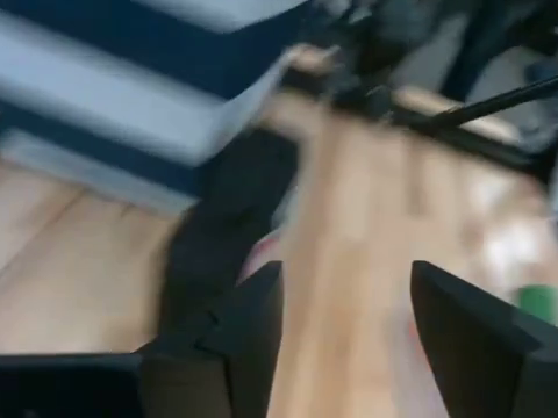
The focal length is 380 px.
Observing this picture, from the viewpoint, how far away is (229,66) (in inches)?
10.94

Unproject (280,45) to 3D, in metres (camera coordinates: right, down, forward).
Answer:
(0.002, -0.147, 0.340)

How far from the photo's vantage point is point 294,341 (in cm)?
34.5

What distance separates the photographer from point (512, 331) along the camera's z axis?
0.061 meters

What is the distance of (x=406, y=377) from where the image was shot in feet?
1.117

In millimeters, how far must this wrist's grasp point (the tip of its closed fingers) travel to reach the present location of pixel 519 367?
55

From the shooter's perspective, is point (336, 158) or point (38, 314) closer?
point (38, 314)

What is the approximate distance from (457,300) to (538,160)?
751mm

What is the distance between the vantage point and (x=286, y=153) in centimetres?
30.4

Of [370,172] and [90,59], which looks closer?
[90,59]

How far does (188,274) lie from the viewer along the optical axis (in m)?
0.228

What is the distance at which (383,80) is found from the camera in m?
0.623

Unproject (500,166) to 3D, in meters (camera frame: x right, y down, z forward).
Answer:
(0.414, -0.080, 0.662)

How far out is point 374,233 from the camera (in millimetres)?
465

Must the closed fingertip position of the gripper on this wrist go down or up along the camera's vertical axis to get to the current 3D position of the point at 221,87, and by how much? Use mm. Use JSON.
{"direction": "up", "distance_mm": 112}

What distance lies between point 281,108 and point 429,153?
0.870 ft

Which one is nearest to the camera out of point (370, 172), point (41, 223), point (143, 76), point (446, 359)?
point (446, 359)

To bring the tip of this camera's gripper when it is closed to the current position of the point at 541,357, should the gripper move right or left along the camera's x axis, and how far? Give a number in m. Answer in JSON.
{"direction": "right", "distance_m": 0.017}

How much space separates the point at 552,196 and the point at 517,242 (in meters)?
0.186

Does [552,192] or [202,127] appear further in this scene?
[552,192]

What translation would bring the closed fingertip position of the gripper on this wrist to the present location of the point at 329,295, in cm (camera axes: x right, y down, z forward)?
(3.1, 7.0, 27.9)

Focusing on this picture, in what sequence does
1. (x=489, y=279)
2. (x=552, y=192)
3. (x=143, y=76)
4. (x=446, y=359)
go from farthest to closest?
(x=552, y=192) → (x=489, y=279) → (x=143, y=76) → (x=446, y=359)

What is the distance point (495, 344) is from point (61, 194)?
433mm

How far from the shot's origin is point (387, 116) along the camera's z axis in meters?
0.656

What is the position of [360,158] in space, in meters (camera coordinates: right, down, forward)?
(0.128, -0.078, 0.574)

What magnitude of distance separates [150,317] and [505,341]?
0.321m

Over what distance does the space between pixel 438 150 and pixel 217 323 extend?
66.3cm
